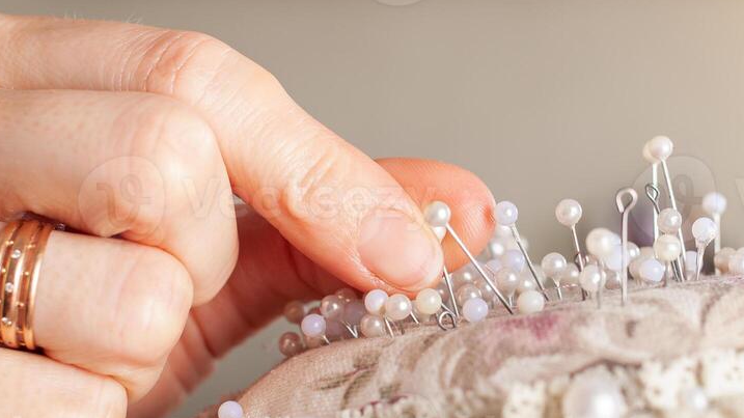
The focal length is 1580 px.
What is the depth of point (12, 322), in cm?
21.2
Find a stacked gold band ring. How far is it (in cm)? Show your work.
Pixel: (15, 283)
Opposite edges: (4, 344), (25, 218)
Span in the image = √((25 − 4)² + (344 − 218)²) = 128 px
Actual span ≈ 1.7 cm
Distance = focal length × actual span ÷ span in the image = 1580 × 1.7 ÷ 128 = 21.0 cm
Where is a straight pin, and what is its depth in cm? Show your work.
Pixel: (443, 223)
Opposite edges: (430, 204), (512, 311)
Span in the image = √((512 − 430)² + (311 − 204)²) = 135 px
Actual span ≈ 2.0 cm
Distance = focal length × actual span ÷ span in the image = 1580 × 2.0 ÷ 135 = 23.4 cm
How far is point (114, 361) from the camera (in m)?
0.215
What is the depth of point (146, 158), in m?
0.210
